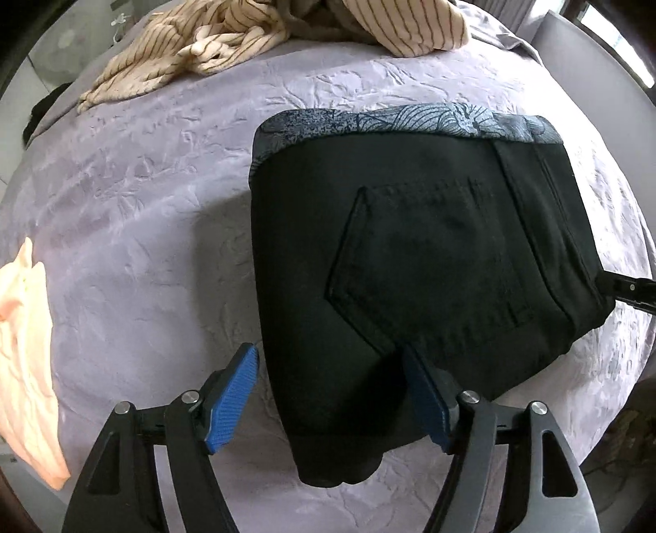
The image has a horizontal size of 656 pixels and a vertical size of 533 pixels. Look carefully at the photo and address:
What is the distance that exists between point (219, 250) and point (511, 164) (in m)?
0.224

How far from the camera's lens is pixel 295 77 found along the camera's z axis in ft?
0.729

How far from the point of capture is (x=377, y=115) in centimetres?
13.3

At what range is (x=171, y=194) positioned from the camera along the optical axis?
0.179 meters

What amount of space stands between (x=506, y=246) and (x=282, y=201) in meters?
0.133

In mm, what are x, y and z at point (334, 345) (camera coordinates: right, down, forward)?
(2, 28, 107)

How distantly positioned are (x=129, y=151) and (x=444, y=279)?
1.059 feet

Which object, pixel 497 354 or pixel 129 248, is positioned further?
pixel 129 248

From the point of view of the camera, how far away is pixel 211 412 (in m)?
0.067

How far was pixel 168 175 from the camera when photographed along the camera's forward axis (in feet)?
0.608

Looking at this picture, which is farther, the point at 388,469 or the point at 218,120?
the point at 218,120

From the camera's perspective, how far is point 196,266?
0.164 metres

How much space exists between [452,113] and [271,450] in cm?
26.4

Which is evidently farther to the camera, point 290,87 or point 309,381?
point 290,87

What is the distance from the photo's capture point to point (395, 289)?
11.6cm

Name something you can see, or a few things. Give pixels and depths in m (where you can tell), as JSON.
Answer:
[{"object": "peach garment", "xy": [24, 349]}, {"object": "bed", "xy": [143, 245], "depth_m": 0.165}, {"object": "pants", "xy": [431, 262], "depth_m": 0.120}]

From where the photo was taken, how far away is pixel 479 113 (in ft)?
0.471

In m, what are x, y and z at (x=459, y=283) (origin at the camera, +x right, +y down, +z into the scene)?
(0.067, 0.002, 0.119)
